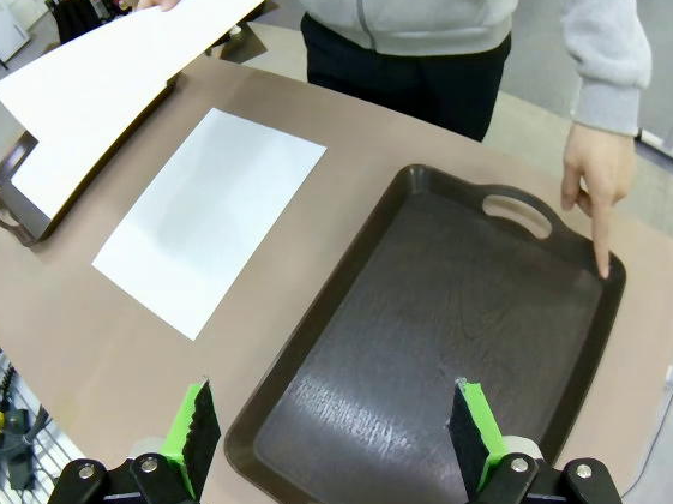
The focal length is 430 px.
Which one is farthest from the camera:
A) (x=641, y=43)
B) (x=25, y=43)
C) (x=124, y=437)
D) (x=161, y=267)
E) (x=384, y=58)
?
(x=25, y=43)

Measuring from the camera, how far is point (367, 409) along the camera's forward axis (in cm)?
40.4

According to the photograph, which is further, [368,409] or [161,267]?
[161,267]

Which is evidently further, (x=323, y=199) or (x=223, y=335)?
(x=323, y=199)

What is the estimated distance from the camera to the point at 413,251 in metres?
0.469

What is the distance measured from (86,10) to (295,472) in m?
3.021

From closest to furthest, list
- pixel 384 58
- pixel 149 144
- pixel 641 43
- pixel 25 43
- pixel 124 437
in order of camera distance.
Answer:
pixel 641 43, pixel 124 437, pixel 149 144, pixel 384 58, pixel 25 43

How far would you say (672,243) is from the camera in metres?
0.428

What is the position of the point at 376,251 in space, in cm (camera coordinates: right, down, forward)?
(4.4, -0.1, 47.5)

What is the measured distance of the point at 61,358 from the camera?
48.3 cm

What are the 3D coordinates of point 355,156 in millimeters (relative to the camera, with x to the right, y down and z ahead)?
(25, -122, 543)

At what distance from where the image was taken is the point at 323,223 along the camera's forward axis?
50.8 centimetres

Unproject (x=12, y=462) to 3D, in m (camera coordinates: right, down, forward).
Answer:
(-0.570, 0.367, 0.541)

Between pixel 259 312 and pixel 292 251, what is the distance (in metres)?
0.080

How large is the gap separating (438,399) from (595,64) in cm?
35.3

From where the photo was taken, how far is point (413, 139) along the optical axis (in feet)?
1.780

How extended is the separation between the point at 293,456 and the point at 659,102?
7.261ft

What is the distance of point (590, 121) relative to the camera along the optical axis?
345 millimetres

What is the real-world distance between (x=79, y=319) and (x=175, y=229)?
18.2cm

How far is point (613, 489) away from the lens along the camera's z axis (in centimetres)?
7.3

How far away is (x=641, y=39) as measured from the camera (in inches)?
12.00

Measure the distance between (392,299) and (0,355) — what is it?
2.448ft
